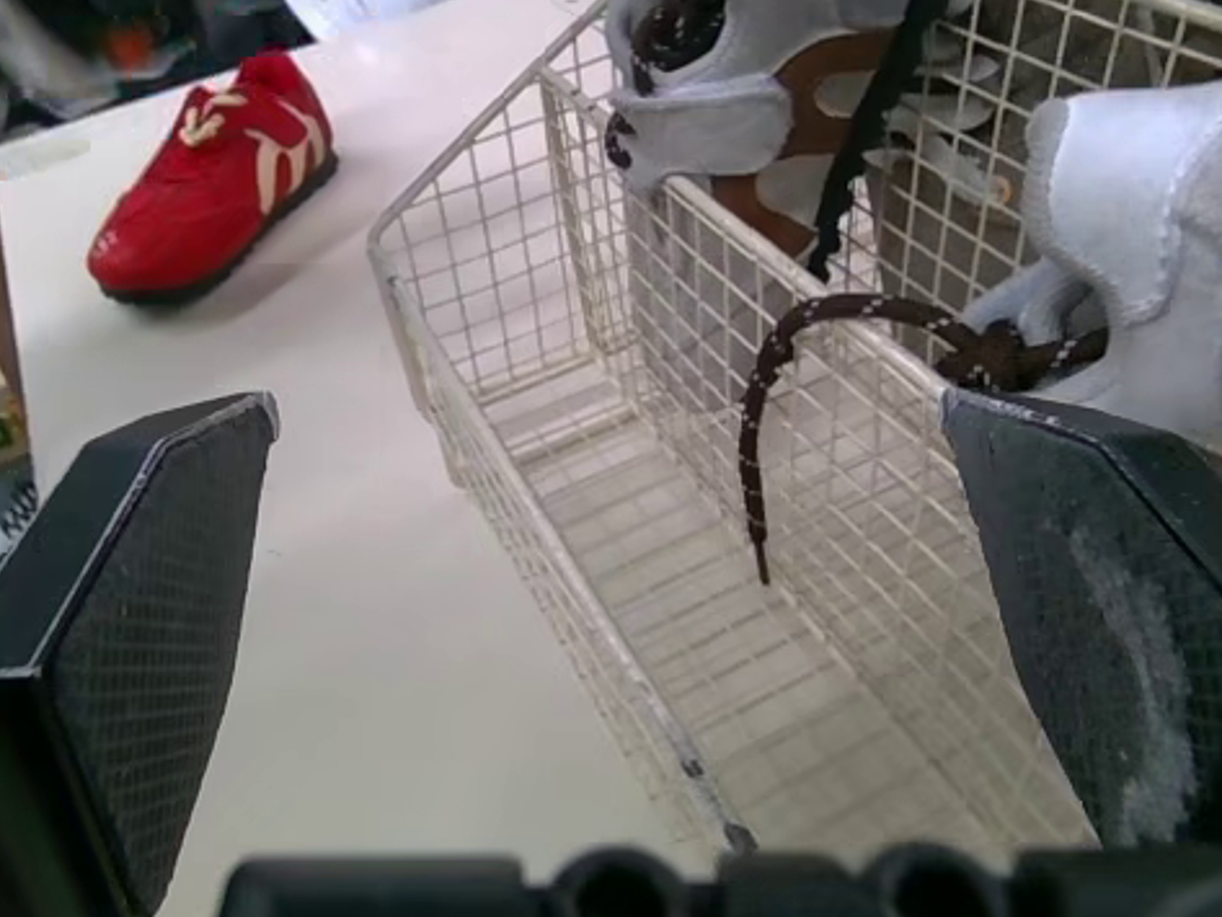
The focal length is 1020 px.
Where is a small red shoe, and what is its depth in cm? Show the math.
Position in the image: (244, 156)
Edge pixels: (166, 142), (260, 238)
Apparent size = √((260 − 166)² + (238 − 142)²) = 134 px
Actual size ≈ 6.9 cm
Depth = focal length × actual size ÷ apparent size = 1020 × 6.9 ÷ 134 = 52.5 cm
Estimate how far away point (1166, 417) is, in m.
0.133
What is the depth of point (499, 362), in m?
0.443
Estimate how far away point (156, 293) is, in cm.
47.8
